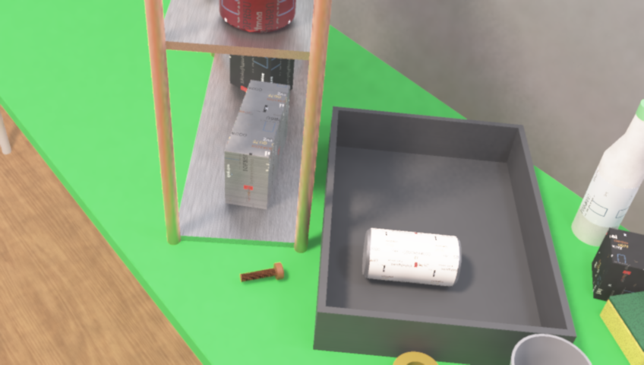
Behind the bolt near (264,273), at a greater camera distance, sits pixel (223,131), by 21.6 centimetres.
Of pixel (314,130) and pixel (332,131), the one with the larger depth is pixel (332,131).
distance from the box near (257,144) to the bolt near (264,273) is roughly 17.6 centimetres
Taking depth into account, the can near (411,257) and pixel (223,131) are 40.2 centimetres apart.
When pixel (293,79) and the box near (257,144) are compared by distance to the camera, the closer is the box near (257,144).
The camera is separated from pixel (11,86) by 120.5 centimetres.
